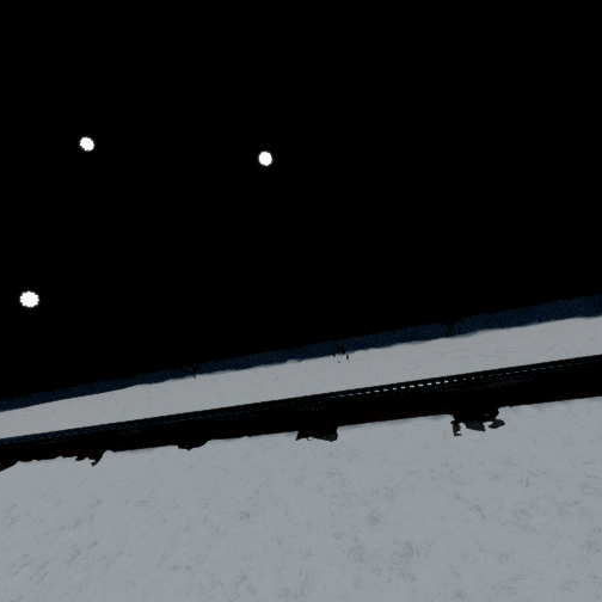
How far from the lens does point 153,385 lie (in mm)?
4309

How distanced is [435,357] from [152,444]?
2218 mm

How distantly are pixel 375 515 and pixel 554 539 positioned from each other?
686 millimetres

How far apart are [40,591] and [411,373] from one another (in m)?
2.43

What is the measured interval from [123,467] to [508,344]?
2899 millimetres

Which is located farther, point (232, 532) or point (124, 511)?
point (124, 511)

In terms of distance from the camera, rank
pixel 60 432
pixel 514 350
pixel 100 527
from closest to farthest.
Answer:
1. pixel 100 527
2. pixel 514 350
3. pixel 60 432

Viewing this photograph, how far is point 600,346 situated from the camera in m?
2.43

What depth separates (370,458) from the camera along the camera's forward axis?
2.02 m

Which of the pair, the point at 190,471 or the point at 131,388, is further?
the point at 131,388

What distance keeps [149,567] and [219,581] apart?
0.40m

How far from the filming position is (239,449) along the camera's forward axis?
244cm

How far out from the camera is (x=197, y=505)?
6.71 ft

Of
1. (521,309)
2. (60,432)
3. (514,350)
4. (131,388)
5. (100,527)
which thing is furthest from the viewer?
(131,388)

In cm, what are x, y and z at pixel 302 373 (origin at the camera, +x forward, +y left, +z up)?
(337, -2, -66)

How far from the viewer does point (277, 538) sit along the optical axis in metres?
1.69

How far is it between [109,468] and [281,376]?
1.48 meters

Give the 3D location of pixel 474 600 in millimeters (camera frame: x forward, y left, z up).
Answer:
(1235, -585, -1015)

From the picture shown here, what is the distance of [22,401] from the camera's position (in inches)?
219

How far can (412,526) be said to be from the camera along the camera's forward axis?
5.14 ft

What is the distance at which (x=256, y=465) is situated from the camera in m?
2.24

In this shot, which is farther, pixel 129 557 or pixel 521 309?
pixel 521 309

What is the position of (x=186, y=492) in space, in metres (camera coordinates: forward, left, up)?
(2.17, 0.66, -1.12)
